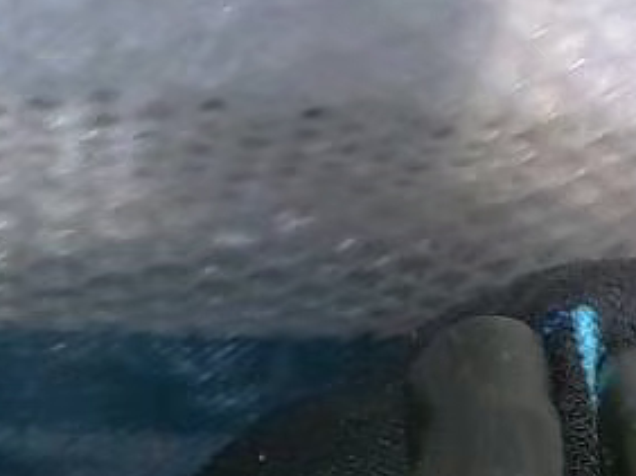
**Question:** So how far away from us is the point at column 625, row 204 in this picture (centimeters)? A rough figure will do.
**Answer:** 17 centimeters

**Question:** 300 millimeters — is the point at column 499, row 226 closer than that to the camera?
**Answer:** yep

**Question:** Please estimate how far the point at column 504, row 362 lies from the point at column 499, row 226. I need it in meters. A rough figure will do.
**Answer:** 0.09 meters

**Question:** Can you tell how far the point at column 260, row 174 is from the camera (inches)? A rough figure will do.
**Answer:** 6 inches

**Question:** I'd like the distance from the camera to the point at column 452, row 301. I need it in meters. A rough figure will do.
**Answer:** 0.19 meters

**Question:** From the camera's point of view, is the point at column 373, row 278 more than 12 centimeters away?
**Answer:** yep

